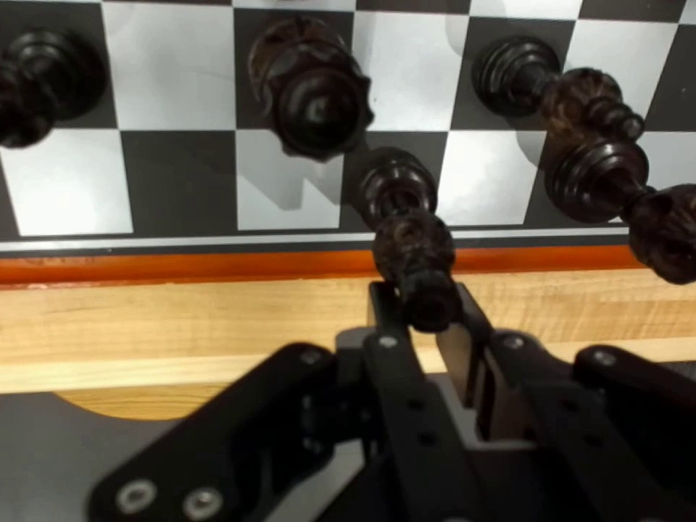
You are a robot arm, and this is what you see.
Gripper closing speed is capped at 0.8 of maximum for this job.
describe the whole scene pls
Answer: Looking down at the edge of a checkered board with several dark, carved chess pieces standing on it. An orange-red strip and a band of light wood run along the board's near side, with a grey surface below. A black two-jaw gripper reaches in from the bottom toward one of the pieces.
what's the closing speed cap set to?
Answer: It's capped at 0.8 of maximum.
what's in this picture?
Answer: A black robot gripper is at the edge of a black-and-white chessboard, with its jaws around or just under the top of a dark carved chess piece.
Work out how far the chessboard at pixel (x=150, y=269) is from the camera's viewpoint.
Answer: 0.213m
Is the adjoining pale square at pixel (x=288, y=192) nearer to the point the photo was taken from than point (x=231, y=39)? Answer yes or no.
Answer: no
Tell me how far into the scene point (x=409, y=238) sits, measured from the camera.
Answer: 0.165m
